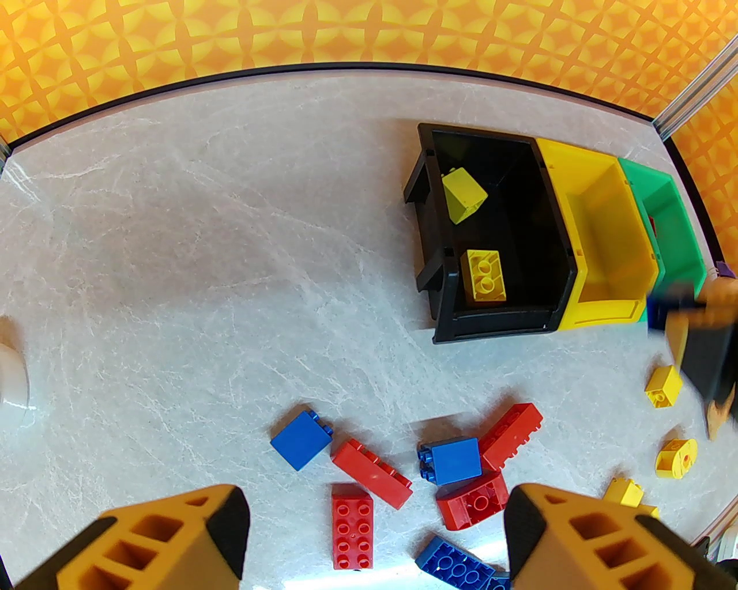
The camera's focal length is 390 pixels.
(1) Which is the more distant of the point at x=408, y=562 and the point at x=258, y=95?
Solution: the point at x=258, y=95
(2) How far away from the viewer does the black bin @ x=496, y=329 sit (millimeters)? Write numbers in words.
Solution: three hundred eight millimetres
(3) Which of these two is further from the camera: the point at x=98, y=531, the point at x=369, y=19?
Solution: the point at x=369, y=19
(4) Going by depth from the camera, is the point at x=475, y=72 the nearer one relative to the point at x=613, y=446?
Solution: no
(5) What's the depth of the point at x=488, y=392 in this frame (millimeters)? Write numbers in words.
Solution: three hundred twenty-seven millimetres
